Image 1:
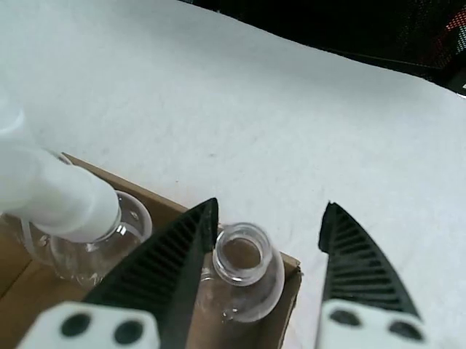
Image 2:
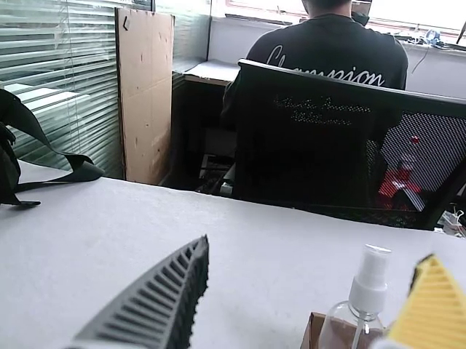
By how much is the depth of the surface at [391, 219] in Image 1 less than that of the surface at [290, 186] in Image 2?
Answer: 43.1 centimetres
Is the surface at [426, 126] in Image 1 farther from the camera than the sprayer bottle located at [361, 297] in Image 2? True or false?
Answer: true
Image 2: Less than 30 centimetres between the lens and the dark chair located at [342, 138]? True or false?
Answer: false
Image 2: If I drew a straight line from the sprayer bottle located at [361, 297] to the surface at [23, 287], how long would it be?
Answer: 32.6 centimetres
